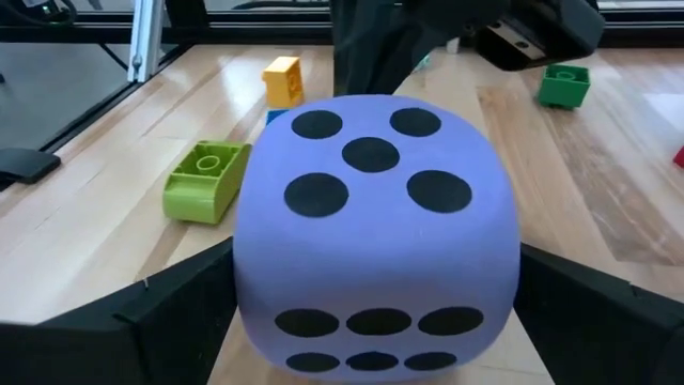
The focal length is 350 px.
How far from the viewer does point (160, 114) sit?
0.30 m

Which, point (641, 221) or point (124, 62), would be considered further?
point (124, 62)

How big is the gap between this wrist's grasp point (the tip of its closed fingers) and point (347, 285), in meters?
0.03

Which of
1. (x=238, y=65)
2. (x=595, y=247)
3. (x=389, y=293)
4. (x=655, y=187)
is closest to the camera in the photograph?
(x=389, y=293)

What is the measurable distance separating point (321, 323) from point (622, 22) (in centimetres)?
46.1

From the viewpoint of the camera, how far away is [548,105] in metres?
0.28

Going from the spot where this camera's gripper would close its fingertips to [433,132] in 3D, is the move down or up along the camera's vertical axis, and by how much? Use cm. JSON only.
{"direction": "up", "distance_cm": 3.5}

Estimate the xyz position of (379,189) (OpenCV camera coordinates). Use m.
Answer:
(0.009, -0.001, 0.082)

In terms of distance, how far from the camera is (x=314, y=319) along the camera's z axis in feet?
0.27

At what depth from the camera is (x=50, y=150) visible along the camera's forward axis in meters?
0.26

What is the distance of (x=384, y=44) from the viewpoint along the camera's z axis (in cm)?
14.0

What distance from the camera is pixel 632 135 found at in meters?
0.24

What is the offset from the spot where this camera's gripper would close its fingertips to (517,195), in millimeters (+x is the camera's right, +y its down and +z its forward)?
(93, -18, 96)

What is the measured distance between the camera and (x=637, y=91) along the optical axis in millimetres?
292

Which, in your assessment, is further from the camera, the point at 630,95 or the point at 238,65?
the point at 238,65

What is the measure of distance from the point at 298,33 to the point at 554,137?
0.29 meters

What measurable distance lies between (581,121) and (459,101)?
0.09m

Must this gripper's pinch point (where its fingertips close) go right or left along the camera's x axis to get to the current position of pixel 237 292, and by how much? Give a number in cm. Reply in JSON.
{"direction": "left", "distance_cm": 3.8}

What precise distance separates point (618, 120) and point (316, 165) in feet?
0.91

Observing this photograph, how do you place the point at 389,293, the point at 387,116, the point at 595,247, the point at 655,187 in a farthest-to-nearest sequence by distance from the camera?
1. the point at 655,187
2. the point at 595,247
3. the point at 387,116
4. the point at 389,293

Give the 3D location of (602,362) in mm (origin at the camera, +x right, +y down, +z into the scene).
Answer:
(53, 34, 71)

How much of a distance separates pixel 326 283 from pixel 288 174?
0.093 ft

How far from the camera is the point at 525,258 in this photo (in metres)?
0.09

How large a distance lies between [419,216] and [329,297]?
2.7 centimetres

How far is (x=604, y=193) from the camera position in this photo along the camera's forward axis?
0.20 meters

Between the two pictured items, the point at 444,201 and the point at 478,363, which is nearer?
the point at 444,201

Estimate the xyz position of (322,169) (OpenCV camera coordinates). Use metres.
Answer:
(-0.005, -0.006, 0.086)
